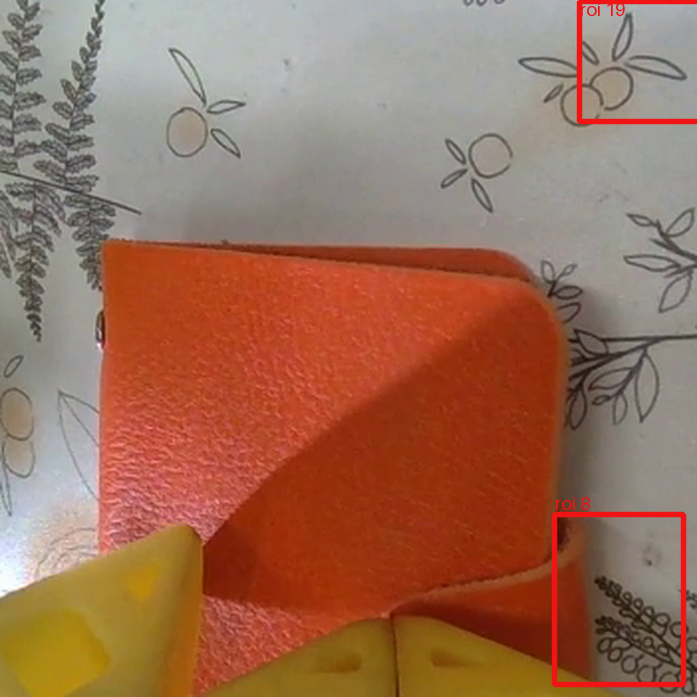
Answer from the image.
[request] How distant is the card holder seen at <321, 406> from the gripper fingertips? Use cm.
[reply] Approximately 3.3cm
